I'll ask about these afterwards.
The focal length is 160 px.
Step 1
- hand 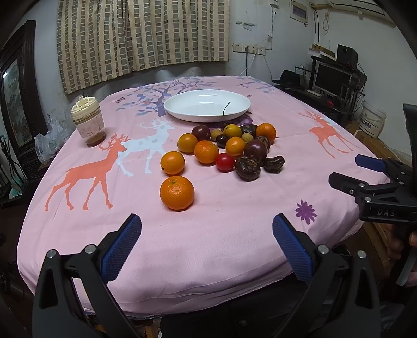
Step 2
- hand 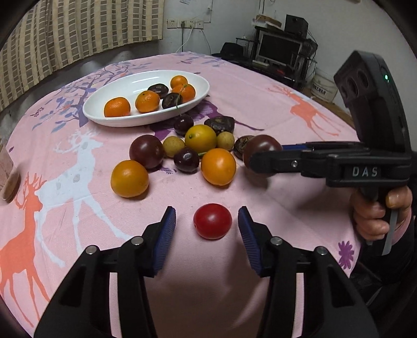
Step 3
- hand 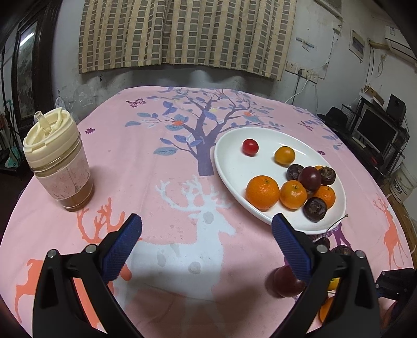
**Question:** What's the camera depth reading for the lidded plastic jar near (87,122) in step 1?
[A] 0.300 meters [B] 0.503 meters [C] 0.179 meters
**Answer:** A

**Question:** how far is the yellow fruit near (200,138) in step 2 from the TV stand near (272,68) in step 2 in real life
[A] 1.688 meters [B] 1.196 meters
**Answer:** B

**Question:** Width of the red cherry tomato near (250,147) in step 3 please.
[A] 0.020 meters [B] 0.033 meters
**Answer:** B

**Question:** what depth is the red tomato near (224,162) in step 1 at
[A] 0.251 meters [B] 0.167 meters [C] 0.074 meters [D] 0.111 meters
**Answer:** A

